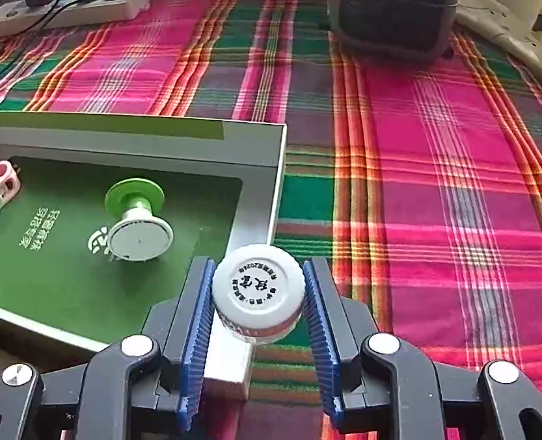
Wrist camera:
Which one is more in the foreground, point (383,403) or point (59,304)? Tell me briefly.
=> point (383,403)
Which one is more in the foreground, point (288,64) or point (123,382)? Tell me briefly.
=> point (123,382)
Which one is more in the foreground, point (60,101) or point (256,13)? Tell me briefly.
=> point (60,101)
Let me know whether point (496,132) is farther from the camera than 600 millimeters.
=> No
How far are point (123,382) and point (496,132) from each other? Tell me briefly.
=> I'd say 315 millimeters.
